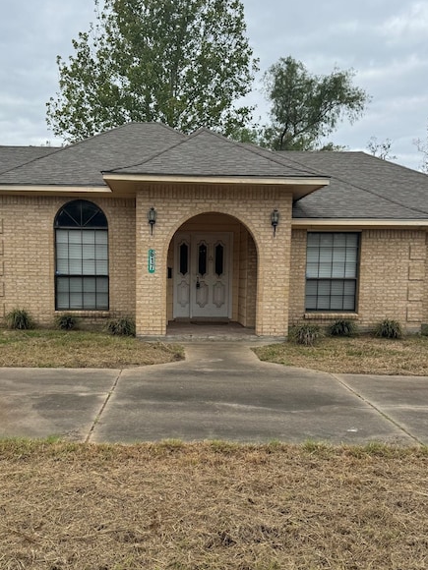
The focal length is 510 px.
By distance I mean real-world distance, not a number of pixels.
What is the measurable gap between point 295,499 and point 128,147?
40.2 feet

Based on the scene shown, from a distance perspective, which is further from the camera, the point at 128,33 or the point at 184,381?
the point at 128,33

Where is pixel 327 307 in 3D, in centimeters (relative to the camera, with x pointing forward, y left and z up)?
(1301, -285, -58)

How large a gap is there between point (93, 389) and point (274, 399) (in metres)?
2.35

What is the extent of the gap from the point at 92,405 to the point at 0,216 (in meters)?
7.55

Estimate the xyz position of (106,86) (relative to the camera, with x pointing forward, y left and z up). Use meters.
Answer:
(27.35, 5.74, 10.49)

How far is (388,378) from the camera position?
25.6ft

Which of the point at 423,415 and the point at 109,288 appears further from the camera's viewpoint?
the point at 109,288

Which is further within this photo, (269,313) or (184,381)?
(269,313)

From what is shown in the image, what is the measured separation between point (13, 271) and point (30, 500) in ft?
30.8

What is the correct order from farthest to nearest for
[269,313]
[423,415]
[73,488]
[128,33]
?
[128,33] > [269,313] > [423,415] > [73,488]

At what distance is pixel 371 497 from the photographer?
361 cm

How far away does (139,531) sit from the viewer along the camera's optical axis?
2.97 m

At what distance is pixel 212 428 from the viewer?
510 cm

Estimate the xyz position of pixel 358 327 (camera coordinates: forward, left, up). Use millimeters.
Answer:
(12806, -3584, -1086)

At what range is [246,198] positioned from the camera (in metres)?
11.1

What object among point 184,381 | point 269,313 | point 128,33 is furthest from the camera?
point 128,33

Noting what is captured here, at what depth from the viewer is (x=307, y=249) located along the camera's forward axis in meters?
12.9

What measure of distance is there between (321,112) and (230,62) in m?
6.96

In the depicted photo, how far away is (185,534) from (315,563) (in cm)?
77

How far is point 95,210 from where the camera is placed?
12.1 m

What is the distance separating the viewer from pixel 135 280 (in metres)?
12.1

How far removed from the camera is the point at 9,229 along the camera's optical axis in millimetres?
11752
